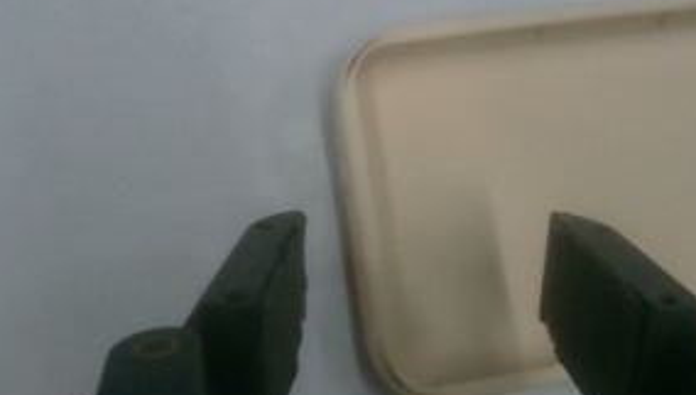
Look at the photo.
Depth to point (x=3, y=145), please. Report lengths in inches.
4.7 inches
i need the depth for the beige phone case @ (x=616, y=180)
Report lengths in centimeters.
12.4 centimeters
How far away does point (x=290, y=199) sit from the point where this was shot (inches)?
4.8 inches
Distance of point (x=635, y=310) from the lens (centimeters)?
6.4 centimeters
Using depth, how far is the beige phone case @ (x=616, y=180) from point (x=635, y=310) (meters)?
0.069 meters
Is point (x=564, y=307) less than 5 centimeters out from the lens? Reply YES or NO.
NO
